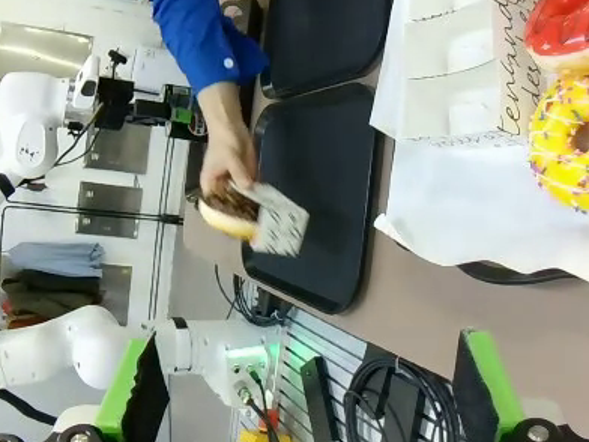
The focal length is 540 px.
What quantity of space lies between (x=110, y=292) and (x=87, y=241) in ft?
1.47

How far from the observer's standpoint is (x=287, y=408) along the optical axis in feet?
3.28

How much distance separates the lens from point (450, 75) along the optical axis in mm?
411

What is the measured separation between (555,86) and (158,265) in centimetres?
423.1

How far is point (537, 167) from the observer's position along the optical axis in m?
0.33

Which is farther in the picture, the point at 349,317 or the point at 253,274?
the point at 253,274

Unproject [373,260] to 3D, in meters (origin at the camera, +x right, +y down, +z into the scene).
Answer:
(0.082, 0.042, 0.562)

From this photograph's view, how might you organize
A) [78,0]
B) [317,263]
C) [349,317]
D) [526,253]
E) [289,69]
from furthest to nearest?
[78,0], [289,69], [317,263], [349,317], [526,253]

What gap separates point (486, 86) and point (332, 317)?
0.33 m

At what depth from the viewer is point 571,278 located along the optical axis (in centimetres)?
34.6

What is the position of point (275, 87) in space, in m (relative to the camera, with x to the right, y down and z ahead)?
(-0.028, -0.200, 0.806)

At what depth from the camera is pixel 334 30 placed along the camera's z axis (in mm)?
662

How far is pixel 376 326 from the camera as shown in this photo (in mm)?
546

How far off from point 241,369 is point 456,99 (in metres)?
0.78

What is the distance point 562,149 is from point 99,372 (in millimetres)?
862

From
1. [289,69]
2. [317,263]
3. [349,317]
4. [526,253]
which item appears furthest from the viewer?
[289,69]

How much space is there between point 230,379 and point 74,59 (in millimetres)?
3662

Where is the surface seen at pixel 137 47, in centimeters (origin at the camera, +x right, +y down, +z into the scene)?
(-128.3, -140.3, 415.6)

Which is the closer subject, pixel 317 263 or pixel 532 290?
pixel 532 290

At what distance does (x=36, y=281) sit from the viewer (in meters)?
3.90

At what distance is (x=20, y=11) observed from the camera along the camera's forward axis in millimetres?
3703

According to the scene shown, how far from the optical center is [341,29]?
2.125 ft
